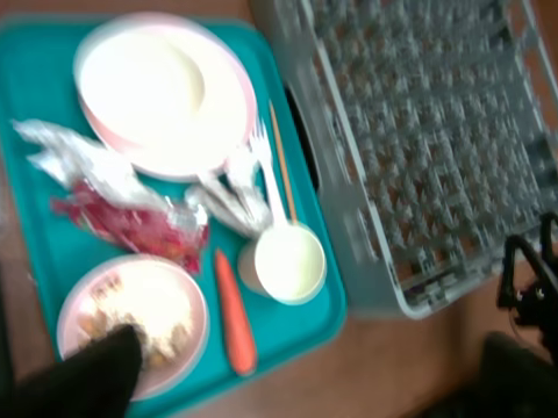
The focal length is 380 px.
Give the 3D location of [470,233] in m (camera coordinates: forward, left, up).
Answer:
(0.563, -0.298, -0.039)

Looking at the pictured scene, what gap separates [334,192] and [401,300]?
0.146 m

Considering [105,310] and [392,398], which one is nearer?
[105,310]

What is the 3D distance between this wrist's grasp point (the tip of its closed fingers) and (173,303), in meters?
0.311

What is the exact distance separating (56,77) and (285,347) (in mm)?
375

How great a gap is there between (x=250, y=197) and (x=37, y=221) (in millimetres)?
195

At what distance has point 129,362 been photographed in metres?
0.091

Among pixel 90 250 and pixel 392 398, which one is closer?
pixel 90 250

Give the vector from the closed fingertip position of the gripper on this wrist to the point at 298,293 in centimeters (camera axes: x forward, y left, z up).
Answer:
(27.6, -1.2, -4.9)

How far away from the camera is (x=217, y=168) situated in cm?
42.8

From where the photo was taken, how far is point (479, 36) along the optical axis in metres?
0.649

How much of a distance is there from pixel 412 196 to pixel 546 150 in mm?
323

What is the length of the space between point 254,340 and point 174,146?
0.232 meters

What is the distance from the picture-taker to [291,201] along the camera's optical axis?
1.553 feet

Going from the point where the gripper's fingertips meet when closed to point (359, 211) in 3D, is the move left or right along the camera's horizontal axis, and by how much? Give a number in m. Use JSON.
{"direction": "right", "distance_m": 0.085}

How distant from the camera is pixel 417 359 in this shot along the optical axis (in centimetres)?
51.6

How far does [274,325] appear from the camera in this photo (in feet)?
1.445

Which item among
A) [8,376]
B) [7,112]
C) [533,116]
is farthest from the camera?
[533,116]

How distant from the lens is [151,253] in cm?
38.3

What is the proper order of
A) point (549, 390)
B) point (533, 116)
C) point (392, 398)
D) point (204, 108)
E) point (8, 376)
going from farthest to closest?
point (533, 116)
point (392, 398)
point (204, 108)
point (8, 376)
point (549, 390)

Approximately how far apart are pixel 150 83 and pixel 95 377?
370 millimetres

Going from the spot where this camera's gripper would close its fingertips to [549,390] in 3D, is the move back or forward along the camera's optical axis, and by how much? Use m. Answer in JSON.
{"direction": "back", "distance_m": 0.031}

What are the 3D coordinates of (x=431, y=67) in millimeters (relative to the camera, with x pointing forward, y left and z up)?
(605, -253, 234)

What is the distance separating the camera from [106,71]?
0.371 meters

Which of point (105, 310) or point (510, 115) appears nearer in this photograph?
point (105, 310)

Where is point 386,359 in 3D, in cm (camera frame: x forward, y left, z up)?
(49.5, -14.5, -20.2)

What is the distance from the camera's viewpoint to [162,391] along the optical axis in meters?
0.382
